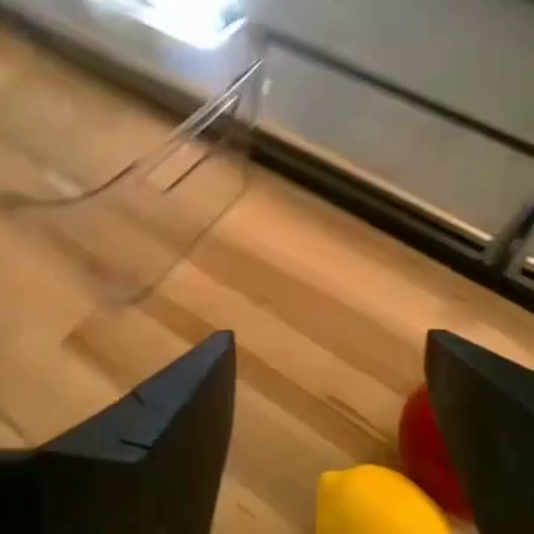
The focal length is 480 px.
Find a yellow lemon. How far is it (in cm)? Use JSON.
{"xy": [371, 503], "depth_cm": 20.4}
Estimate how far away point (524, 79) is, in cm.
191.4
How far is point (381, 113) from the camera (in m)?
1.55
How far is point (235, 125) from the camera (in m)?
0.38
